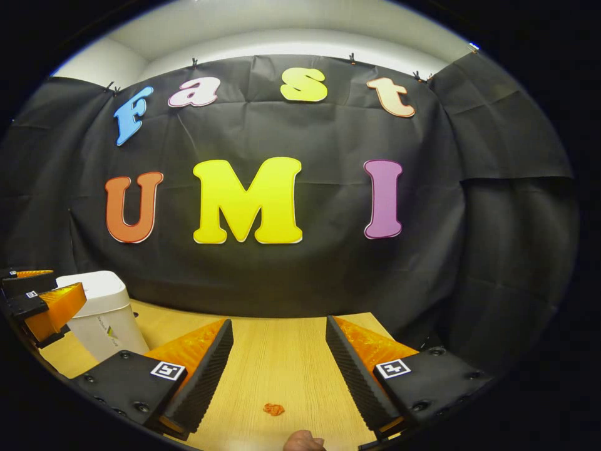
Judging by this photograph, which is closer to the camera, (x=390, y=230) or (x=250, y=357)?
(x=250, y=357)

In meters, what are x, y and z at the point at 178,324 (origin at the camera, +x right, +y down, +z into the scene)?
(-0.439, 0.414, 0.548)

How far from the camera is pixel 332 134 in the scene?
640mm

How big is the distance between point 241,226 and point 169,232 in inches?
10.51

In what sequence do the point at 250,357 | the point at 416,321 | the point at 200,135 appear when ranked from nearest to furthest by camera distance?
the point at 250,357
the point at 200,135
the point at 416,321

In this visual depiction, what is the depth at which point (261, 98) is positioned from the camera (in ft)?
2.09

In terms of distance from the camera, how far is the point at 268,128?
2.077 feet

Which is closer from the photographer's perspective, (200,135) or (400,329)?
(200,135)

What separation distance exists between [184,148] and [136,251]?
0.49m

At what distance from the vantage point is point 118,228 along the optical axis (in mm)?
565

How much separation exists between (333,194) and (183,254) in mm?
557

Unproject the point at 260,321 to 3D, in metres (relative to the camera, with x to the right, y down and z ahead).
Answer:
(-0.141, 0.408, 0.661)

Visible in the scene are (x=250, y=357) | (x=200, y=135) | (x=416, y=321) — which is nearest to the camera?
(x=250, y=357)

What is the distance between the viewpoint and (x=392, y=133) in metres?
0.64

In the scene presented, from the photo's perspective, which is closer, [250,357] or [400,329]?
[250,357]

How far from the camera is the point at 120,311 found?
257 millimetres

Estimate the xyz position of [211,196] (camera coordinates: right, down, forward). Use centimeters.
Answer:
(-29.0, -10.8, 60.6)

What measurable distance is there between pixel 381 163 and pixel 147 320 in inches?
43.03

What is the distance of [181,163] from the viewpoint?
23.50 inches

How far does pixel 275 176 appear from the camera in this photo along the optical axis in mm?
619

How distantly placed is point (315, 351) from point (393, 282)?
1.326 ft

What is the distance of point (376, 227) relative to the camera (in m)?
0.65

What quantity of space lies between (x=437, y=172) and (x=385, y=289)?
56.3 cm
